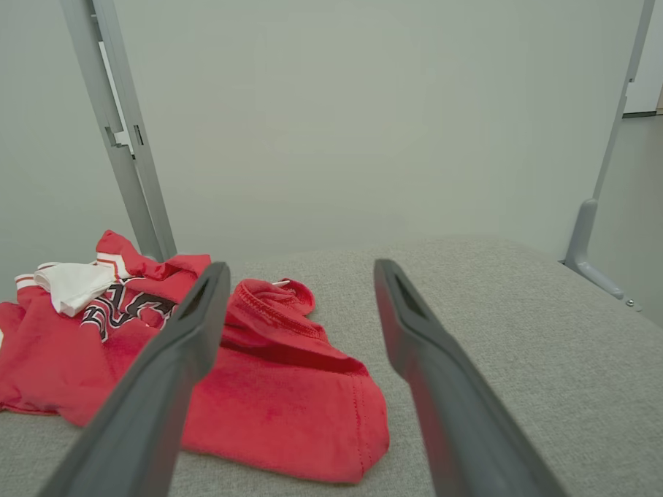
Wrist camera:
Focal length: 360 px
> Is it the spot at (474, 193) or the spot at (131, 32) that's farther from the camera?
The spot at (474, 193).
> Is it the spot at (330, 488) or the spot at (393, 111) that's farther from the camera?
The spot at (393, 111).
> Is it the spot at (273, 429) or the spot at (274, 70) that's farther from the camera?
The spot at (274, 70).
> Let me know the depth of the spot at (355, 460). Use millimeters.
201mm.
> Report the point-to-point distance between the spot at (273, 429) and the spot at (330, 488). Use millimeters.
46mm.
> Please compute the straight-line distance between the spot at (393, 111) and the spot at (131, 32). Use millimeters.
477mm.
